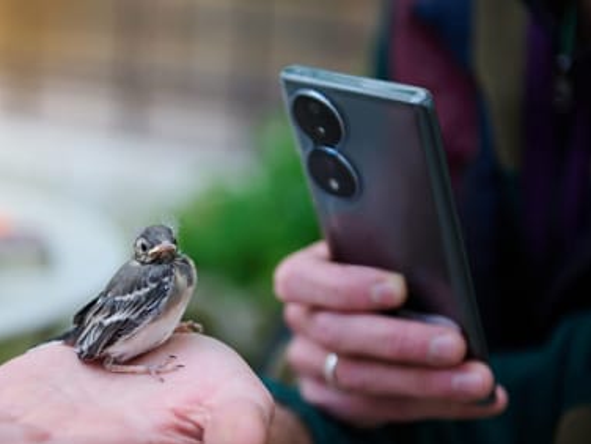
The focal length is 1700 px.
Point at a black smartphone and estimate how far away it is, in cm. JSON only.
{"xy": [384, 189], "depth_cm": 83.2}
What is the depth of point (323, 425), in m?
0.993
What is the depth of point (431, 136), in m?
0.781
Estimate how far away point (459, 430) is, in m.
1.041
